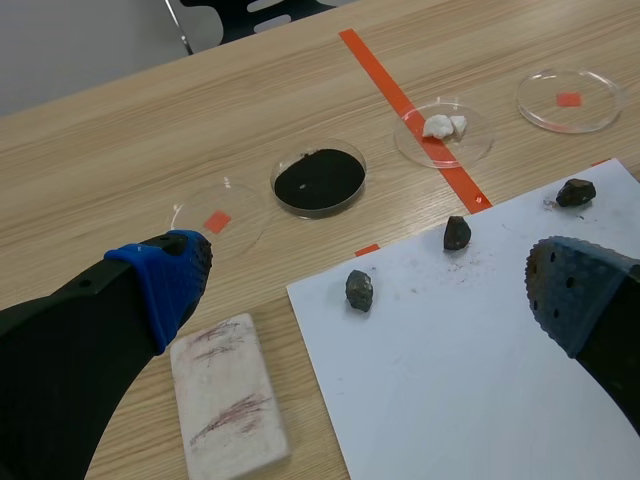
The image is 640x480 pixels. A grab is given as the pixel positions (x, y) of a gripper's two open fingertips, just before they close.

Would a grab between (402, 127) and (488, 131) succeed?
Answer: Yes

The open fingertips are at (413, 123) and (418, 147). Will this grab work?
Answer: No

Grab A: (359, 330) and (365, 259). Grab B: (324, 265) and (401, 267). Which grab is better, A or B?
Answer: A

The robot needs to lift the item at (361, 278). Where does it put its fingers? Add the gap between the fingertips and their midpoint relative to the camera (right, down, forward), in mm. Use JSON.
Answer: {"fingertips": [[333, 290], [387, 296]], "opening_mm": 40, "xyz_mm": [27, 34, 292]}

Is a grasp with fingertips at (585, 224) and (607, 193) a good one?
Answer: No

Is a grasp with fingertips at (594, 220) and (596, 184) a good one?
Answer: No

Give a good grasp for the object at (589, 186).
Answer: [[563, 223], [583, 176]]

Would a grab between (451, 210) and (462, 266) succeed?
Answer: Yes

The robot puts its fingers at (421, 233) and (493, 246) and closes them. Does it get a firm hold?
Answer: Yes

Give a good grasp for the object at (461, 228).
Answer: [[431, 230], [483, 245]]

